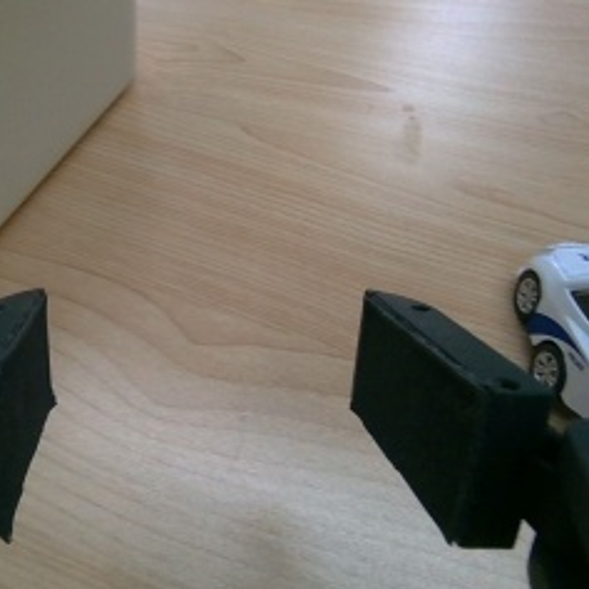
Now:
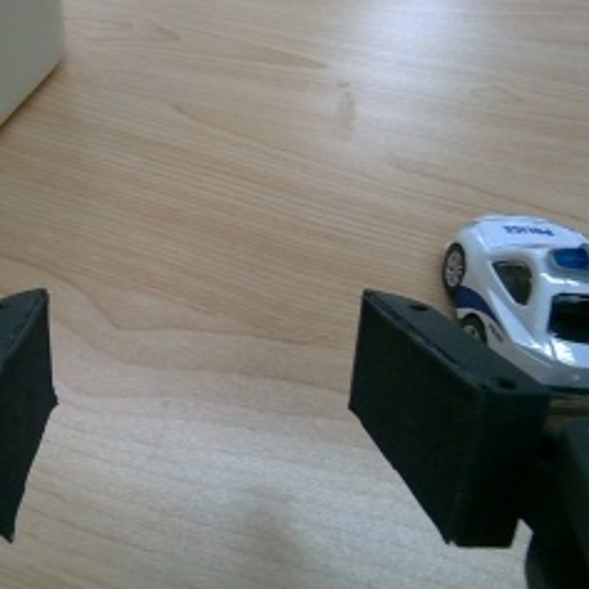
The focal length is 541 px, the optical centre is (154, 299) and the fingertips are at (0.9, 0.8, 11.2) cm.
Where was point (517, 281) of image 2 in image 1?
out of view
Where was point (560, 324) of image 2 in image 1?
out of view
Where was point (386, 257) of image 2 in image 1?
[456, 281]
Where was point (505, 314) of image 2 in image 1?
[586, 343]
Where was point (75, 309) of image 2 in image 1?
[152, 323]
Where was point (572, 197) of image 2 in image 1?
out of view
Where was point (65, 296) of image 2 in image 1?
[142, 311]
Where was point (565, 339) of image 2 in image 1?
out of view
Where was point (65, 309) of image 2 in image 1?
[142, 323]
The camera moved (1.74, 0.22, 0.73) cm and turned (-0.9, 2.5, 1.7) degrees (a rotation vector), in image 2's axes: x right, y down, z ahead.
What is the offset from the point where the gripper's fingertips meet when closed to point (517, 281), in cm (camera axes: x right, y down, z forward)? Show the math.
Same point in image 1: out of view, so can't triangulate
Depth ≈ 14.8 cm
Right of the camera = (x - centre x) · depth / focal length = (517 - 154) · 14.8 / 541 = 9.9 cm
Down from the camera = (y - centre y) · depth / focal length = (281 - 299) · 14.8 / 541 = -0.5 cm
From the fingertips = (right, down, depth) - fingertips = (9.9, -0.5, 14.8) - (0.9, 0.8, 11.2) = (9.0, -1.3, 3.6) cm
If I closed now, would that point be between the fingertips? no
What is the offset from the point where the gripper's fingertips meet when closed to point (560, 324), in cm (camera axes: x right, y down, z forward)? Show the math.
Same point in image 1: out of view, so can't triangulate
Depth ≈ 13.9 cm
Right of the camera ≈ 10.6 cm
Down from the camera ≈ 0.6 cm
From the fingertips = (right, down, depth) - fingertips = (10.6, 0.6, 13.9) - (0.9, 0.8, 11.2) = (9.7, -0.2, 2.7) cm
If I closed now, would that point be between the fingertips? no
